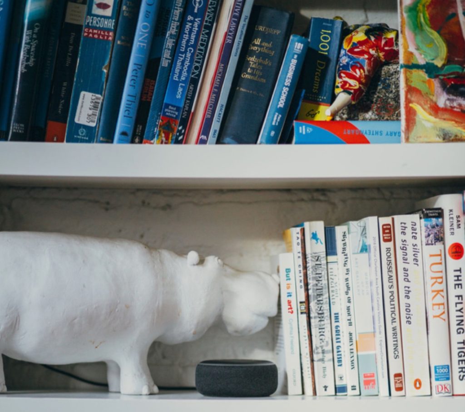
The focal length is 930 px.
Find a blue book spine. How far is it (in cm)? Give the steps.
Location: (284, 90)
Edges: (267, 144), (301, 36)
Size in pixels = sqrt((301 - 267)**2 + (144 - 36)**2) = 113 px
Real size ~ 15.2 cm
Distance = focal length * real size / size in pixels = 930 * 15.2 / 113 = 125.1 cm
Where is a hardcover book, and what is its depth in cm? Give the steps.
Location: (436, 300)
Edges: (430, 209), (442, 394)
Size in pixels = sqrt((442 - 430)**2 + (394 - 209)**2) = 185 px
Real size ~ 24.2 cm
Distance = focal length * real size / size in pixels = 930 * 24.2 / 185 = 121.7 cm
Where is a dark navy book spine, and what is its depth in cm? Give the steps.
Location: (256, 74)
Edges: (236, 143), (276, 9)
Size in pixels = sqrt((276 - 236)**2 + (143 - 9)**2) = 140 px
Real size ~ 18.8 cm
Distance = focal length * real size / size in pixels = 930 * 18.8 / 140 = 124.9 cm
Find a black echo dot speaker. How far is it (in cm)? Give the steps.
Location: (236, 377)
Edges: (195, 377), (277, 378)
Size in pixels = sqrt((277 - 195)**2 + (378 - 377)**2) = 82 px
Real size ~ 10.8 cm
Distance = focal length * real size / size in pixels = 930 * 10.8 / 82 = 122.5 cm
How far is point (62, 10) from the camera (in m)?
1.238
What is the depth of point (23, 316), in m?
1.173
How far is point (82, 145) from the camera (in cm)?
120.6
